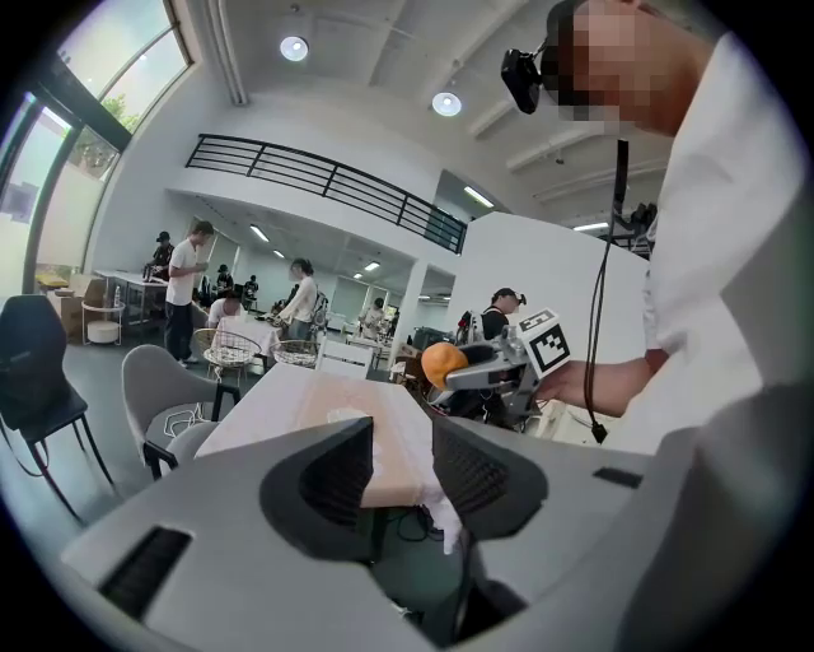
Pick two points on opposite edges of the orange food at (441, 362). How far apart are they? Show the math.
Actual size ≈ 6.4 cm
Opposite edges: (427, 377), (456, 348)
Apparent size = √((456 - 427)² + (377 - 348)²) = 41 px
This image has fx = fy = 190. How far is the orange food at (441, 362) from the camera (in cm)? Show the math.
Depth = focal length · actual size / apparent size = 190 · 6.4 / 41 = 29.7 cm
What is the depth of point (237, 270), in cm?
529.9
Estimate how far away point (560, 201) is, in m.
4.457
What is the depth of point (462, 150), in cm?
372.4
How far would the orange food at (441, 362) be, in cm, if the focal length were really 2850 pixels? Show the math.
Depth = focal length · actual size / apparent size = 2850 · 6.4 / 41 = 444.9 cm
